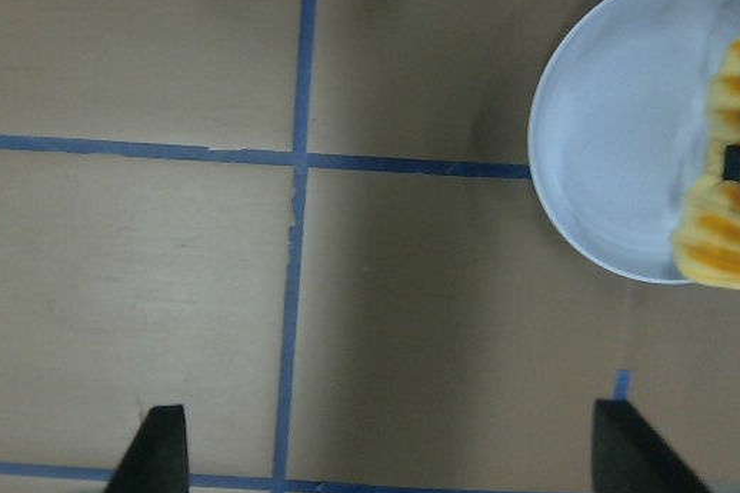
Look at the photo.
Tell me whether the plate at pixel x=623, y=133 is above or below the gripper axis in the wrist view, and how far.
Answer:
According to the wrist camera, the plate at pixel x=623, y=133 sits relative to the claw's center line at 0.057 m up.
What's the planar correction from the current tool axis to the bread at pixel x=735, y=190?
Answer:
The lateral and vertical move bringing the gripper in line with the bread at pixel x=735, y=190 is 0.231 m to the right and 0.024 m up.
In the direction the gripper is pointing, how far off is the bread at pixel x=735, y=190?
Answer:
The gripper's remaining advance to be level with the bread at pixel x=735, y=190 is 0.244 m.
How far laterally do the gripper fingers have to travel to be aligned with the plate at pixel x=623, y=133?
Answer:
Taken left-right from the claw, the plate at pixel x=623, y=133 is located 0.185 m to the right.
Would the gripper still be short of the plate at pixel x=623, y=133 after advancing 0.71 m in the direction it points? Write 1 for yes and 0 for no.
Answer:
0
